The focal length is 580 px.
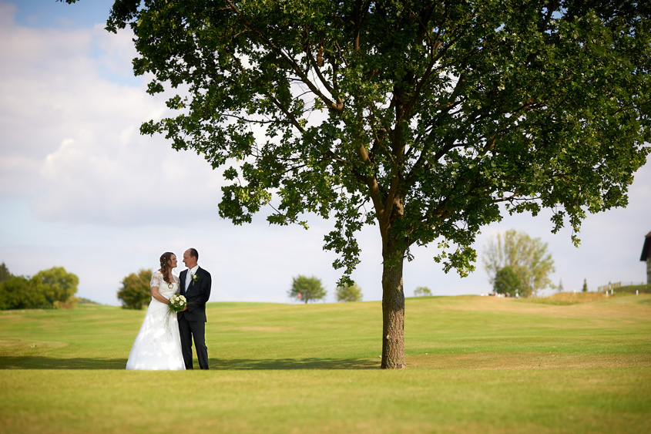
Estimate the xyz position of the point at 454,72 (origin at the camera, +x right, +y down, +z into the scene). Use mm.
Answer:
(4066, -4550, 18297)

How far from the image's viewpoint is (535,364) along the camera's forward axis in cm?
1934

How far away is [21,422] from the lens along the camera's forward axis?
753cm

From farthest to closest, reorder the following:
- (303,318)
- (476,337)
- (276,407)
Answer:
(303,318) > (476,337) > (276,407)

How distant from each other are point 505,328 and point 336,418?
35.0 m

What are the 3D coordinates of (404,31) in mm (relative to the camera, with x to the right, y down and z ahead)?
(2408, -5633, 17672)

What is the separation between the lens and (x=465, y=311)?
171 feet

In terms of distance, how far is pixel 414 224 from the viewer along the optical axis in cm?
1808

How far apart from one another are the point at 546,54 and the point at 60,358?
21546 millimetres

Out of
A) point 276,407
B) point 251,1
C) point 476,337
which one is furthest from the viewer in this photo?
point 476,337

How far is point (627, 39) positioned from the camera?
18172 mm

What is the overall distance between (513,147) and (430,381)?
8.57 m

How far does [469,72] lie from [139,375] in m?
12.7

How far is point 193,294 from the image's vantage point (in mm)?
14805

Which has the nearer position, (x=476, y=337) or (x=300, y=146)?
(x=300, y=146)

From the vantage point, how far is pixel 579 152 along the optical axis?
693 inches

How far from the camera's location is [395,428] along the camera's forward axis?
727 centimetres

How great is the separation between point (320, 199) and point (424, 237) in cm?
334

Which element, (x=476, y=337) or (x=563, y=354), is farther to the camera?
(x=476, y=337)

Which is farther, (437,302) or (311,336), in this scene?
(437,302)

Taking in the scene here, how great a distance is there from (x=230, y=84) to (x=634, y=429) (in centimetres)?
1584

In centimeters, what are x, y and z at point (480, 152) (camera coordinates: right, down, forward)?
(454, -190, 1706)

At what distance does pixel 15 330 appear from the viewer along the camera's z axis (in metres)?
46.7
